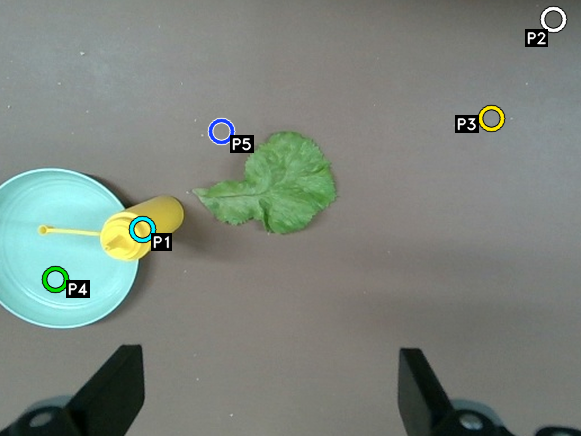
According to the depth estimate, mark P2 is 0.514 meters from the camera.
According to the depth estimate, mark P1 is 0.429 meters from the camera.
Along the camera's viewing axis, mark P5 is 0.538 meters out.
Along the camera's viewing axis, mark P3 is 0.533 meters out.
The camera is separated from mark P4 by 0.563 meters.
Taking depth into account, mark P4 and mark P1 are 0.215 meters apart.
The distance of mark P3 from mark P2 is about 0.141 meters.
